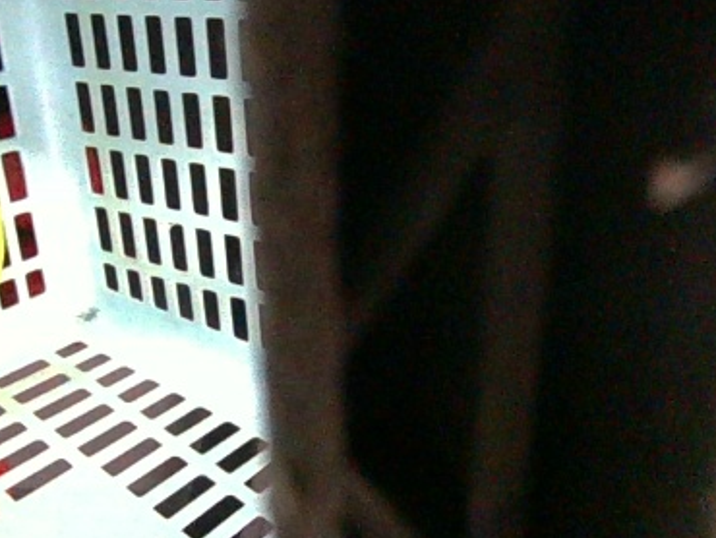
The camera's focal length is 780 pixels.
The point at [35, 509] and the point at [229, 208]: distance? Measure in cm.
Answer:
12.6 centimetres
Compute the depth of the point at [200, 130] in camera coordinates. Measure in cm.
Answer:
29.0 centimetres
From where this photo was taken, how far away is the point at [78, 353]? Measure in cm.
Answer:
34.1 centimetres
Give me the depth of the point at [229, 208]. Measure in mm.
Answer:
286 millimetres
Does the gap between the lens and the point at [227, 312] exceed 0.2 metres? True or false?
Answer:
true
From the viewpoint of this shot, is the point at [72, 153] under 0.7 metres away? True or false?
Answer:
true
